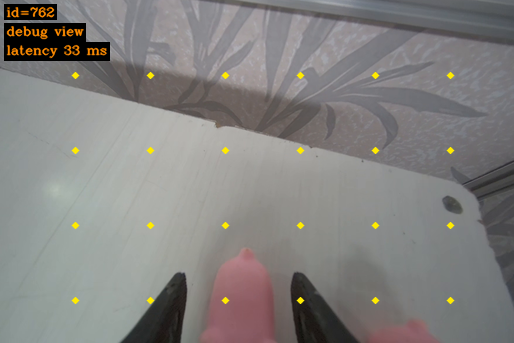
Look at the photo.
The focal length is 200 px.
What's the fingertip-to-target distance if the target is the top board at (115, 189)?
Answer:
9.7cm
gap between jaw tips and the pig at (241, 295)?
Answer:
0.9cm
